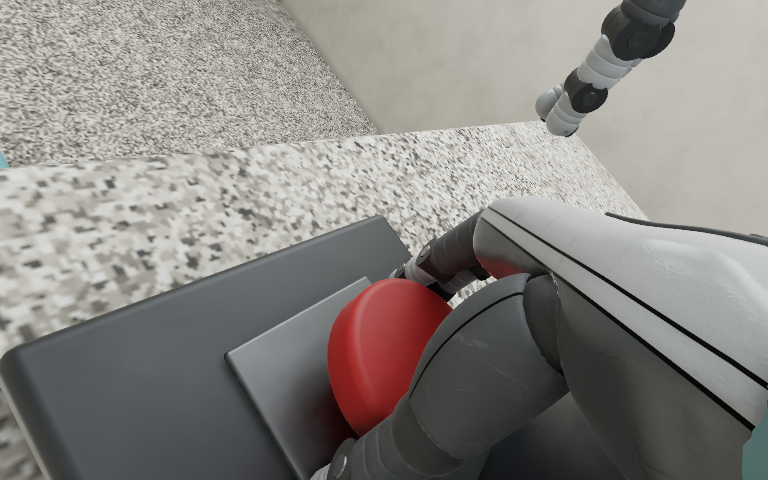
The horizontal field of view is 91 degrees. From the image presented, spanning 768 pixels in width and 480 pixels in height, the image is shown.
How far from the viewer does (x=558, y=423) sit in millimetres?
184

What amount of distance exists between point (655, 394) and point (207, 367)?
0.14 meters

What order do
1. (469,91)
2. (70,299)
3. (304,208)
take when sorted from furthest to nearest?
(469,91), (304,208), (70,299)

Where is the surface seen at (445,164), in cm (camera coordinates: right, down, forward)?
(6.9, -8.5, 42.6)

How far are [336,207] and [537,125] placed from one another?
680 mm

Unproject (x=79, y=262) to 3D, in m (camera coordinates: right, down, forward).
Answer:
(-0.128, 0.009, 0.159)

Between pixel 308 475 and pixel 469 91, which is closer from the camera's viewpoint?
pixel 308 475

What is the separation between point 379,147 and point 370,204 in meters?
0.08

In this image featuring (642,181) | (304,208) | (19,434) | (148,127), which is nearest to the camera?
(19,434)

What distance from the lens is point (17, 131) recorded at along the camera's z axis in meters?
0.89

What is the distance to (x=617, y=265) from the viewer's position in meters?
0.07

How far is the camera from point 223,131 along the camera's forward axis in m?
1.29

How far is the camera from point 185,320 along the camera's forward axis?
0.15 meters

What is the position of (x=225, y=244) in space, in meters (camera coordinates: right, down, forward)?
(-0.086, 0.002, 0.205)

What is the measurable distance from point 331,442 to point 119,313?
0.306ft

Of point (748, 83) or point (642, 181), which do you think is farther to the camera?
point (642, 181)

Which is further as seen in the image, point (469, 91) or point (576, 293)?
point (469, 91)

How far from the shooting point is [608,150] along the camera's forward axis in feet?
4.54

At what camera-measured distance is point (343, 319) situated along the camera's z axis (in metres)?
0.14

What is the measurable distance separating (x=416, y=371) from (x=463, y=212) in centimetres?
30.6

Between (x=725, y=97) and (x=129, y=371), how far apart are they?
5.318ft

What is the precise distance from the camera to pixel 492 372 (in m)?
0.08

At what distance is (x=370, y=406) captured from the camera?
0.12 meters
